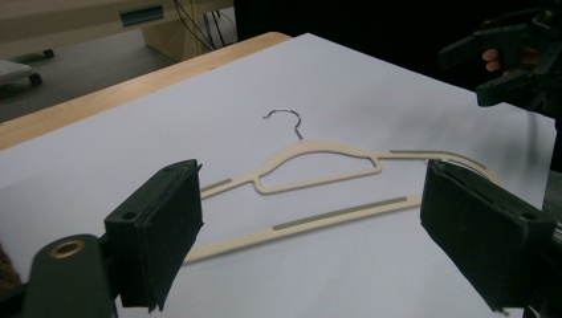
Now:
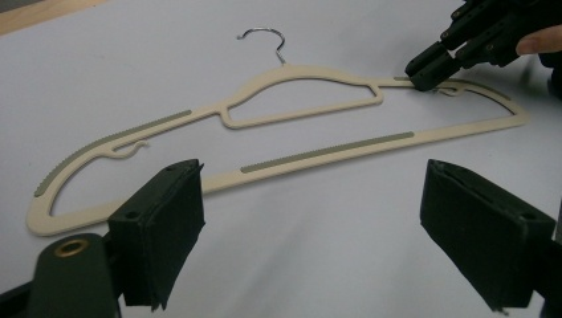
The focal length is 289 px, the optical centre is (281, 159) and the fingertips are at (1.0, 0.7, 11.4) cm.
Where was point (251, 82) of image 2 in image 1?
[276, 155]
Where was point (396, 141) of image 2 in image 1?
[393, 204]
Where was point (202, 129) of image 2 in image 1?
[240, 194]
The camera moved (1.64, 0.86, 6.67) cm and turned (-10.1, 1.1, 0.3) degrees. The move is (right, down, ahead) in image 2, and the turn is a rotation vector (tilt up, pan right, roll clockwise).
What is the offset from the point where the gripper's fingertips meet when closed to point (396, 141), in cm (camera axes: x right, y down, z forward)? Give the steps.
Match in image 1: (393, 204)
Lens distortion: small, but the point shifts too little to triangulate reliably
Estimated depth ≈ 24.2 cm
Right of the camera = (x - centre x) × depth / focal length = (396 - 281) × 24.2 / 289 = 9.6 cm
Down from the camera = (y - centre y) × depth / focal length = (141 - 159) × 24.2 / 289 = -1.5 cm
Offset = (right, down, depth) - fingertips = (9.6, -1.5, 24.2) - (1.0, 0.7, 11.4) = (8.6, -2.2, 12.8) cm
If I closed now, would that point be between the fingertips? no
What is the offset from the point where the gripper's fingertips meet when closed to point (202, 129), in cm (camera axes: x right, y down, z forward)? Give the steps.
Match in image 1: (240, 194)
Lens distortion: small
With the camera's turn undone = (240, 194) rotated by (10.1, -1.1, -0.3) degrees = (235, 143)
Parallax in x = 235 - 202 = 33 px
Pixels from centre = 235 - 281 = -46 px
Depth = (focal length × move right - pixels from centre × move ahead) / parallax = (289 × 1.64 - (-46) × 6.67) / 33 = (473.96 - (-306.82)) / 33 = 780.78 / 33 = 23.7 cm
Right of the camera = (x - centre x) × depth / focal length = (202 - 281) × 23.7 / 289 = -6.5 cm
Down from the camera = (y - centre y) × depth / focal length = (129 - 159) × 23.7 / 289 = -2.5 cm
Offset = (right, down, depth) - fingertips = (-6.5, -2.5, 23.7) - (1.0, 0.7, 11.4) = (-7.5, -3.2, 12.3) cm
If I closed now, would that point be between the fingertips? no
